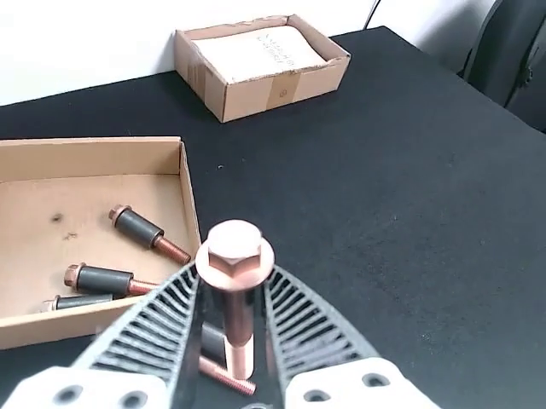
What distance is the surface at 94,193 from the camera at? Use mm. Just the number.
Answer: 320
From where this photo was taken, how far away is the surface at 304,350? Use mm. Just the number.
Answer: 85
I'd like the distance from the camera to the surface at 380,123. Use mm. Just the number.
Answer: 499
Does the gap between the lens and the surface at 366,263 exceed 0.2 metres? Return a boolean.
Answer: True
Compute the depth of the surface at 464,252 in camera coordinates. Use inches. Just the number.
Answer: 15.4
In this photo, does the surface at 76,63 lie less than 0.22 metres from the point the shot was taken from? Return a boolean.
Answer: False
